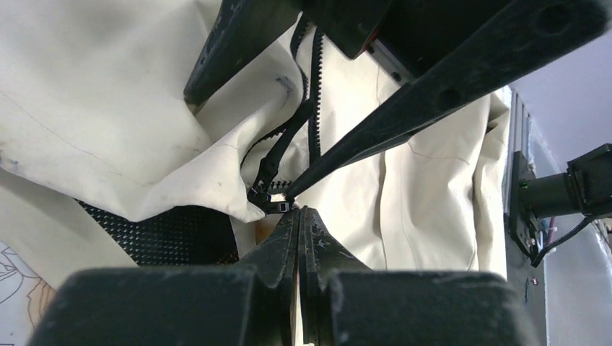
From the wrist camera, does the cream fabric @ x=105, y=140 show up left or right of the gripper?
left
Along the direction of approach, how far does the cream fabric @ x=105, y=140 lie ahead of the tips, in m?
~0.016 metres
